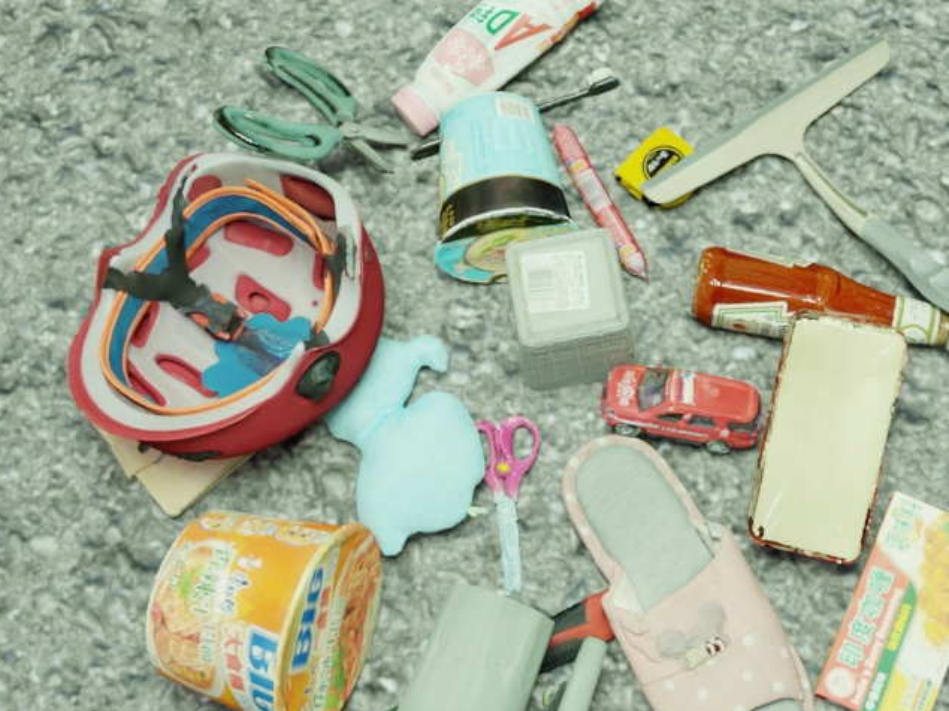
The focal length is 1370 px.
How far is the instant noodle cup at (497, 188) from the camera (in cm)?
105.3
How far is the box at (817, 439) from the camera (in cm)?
96.0
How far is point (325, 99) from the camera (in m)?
1.057
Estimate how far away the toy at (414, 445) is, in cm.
101.9
